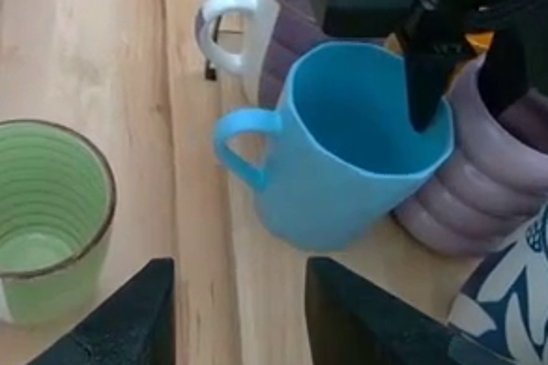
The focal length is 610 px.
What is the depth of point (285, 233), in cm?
36.3
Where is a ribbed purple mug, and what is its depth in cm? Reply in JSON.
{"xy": [283, 34], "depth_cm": 34.6}
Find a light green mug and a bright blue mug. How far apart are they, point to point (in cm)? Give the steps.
Light green mug: at (21, 184), depth ≈ 33.9 cm
Bright blue mug: at (303, 182), depth ≈ 31.6 cm
Gap in the image plane ≈ 15.3 cm
Depth gap = 33.9 − 31.6 = 2.3 cm
Straight-line distance = √(gap in the image plane² + depth gap²) = √(15.3² + 2.3²) = 15.5 cm
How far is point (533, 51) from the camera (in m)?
0.242
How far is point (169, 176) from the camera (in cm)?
43.4
